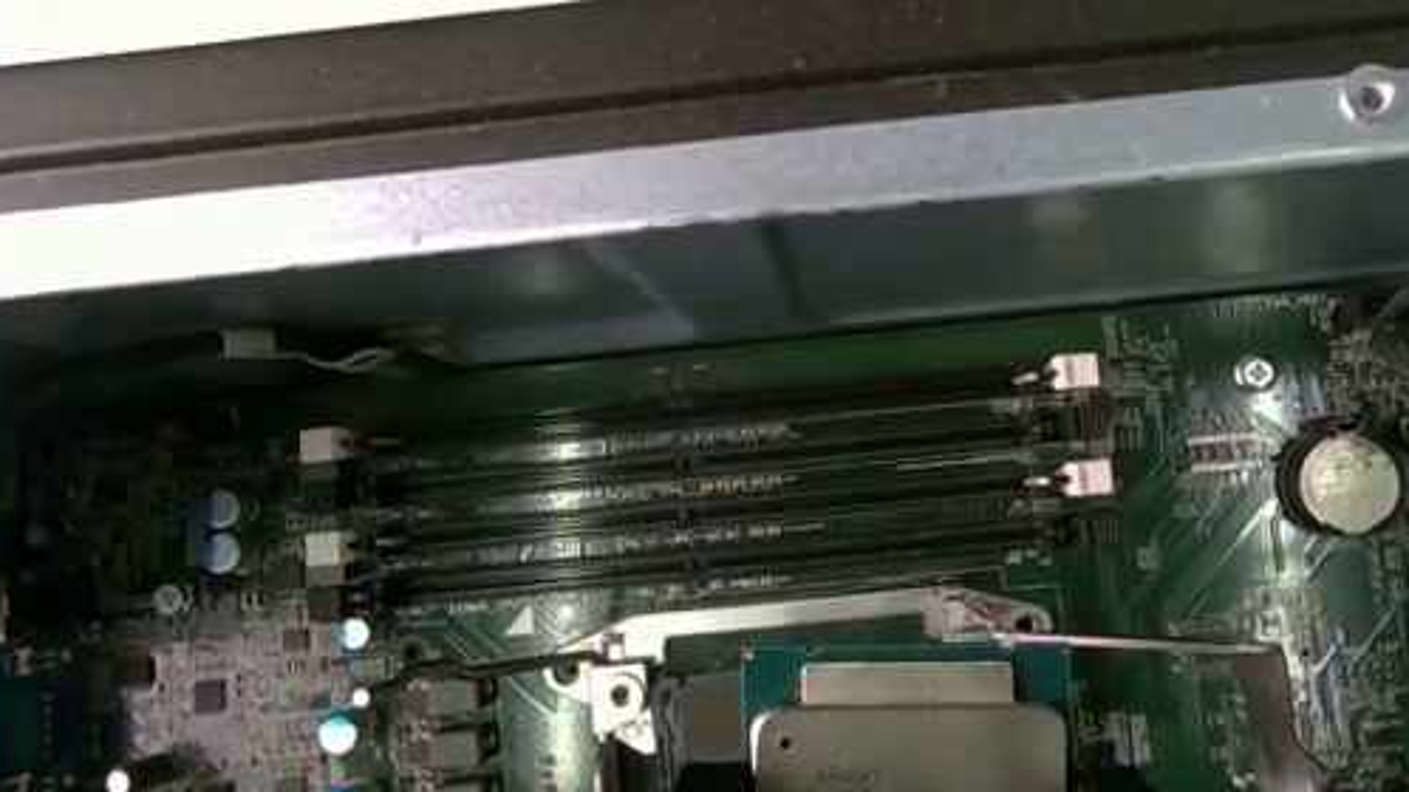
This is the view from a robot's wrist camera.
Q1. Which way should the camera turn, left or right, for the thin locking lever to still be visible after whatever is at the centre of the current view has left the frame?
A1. right

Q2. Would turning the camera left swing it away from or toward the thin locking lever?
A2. away from

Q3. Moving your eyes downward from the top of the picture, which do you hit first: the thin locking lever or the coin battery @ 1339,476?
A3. the coin battery

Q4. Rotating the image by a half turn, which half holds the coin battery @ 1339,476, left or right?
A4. left

